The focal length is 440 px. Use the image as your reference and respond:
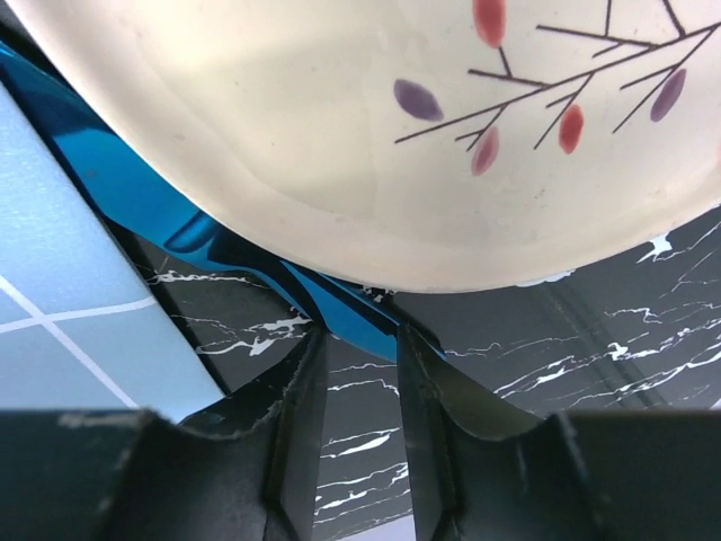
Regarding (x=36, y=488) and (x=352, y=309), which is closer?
(x=36, y=488)

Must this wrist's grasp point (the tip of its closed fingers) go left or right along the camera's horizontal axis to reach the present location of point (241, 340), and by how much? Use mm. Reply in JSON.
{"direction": "left", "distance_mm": 38}

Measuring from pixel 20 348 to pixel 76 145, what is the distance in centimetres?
6.7

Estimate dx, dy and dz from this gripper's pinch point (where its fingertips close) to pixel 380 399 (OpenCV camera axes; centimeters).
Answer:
(0.9, 3.5, 4.6)

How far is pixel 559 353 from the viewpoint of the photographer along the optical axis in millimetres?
212

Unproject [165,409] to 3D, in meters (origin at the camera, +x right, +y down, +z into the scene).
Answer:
(-0.071, 0.047, 0.155)

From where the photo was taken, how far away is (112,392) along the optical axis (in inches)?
5.54

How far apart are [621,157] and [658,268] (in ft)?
0.29

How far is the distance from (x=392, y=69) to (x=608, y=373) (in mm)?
230

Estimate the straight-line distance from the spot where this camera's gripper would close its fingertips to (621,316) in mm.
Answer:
132

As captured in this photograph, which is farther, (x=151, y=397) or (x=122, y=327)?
(x=151, y=397)

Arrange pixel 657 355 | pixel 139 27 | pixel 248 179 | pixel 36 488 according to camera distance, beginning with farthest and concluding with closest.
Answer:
pixel 657 355, pixel 248 179, pixel 139 27, pixel 36 488

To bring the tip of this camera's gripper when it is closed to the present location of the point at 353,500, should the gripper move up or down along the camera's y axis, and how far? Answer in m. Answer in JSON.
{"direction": "down", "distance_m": 0.124}

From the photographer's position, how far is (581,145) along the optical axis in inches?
4.44

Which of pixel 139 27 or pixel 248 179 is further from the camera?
pixel 248 179

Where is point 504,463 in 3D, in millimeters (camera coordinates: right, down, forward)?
(14, 19, 45)

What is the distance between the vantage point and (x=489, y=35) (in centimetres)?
8.7

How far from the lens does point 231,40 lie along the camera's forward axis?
74 mm

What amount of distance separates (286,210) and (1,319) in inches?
3.10

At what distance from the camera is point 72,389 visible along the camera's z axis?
0.442ft

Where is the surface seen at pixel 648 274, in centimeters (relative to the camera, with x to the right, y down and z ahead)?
(11.9, 0.0, 18.4)

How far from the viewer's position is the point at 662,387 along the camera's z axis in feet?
0.95

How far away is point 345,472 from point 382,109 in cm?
20.9

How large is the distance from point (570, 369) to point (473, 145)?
0.552 ft

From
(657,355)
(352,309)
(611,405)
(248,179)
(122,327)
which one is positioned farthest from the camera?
(611,405)

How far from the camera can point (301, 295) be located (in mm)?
134

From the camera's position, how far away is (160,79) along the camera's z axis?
0.07 m
